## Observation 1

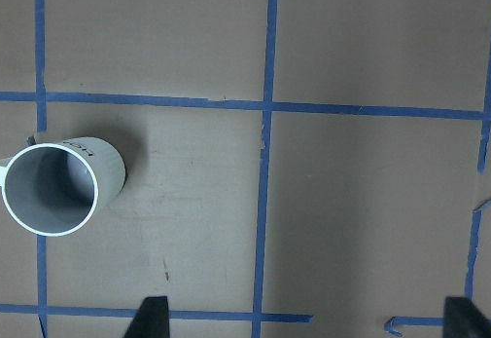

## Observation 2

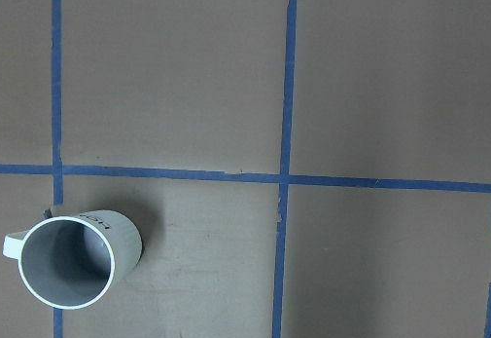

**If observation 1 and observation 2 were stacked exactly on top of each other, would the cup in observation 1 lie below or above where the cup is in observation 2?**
above

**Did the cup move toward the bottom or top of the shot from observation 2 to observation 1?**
top

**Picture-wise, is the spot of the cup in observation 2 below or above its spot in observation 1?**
below

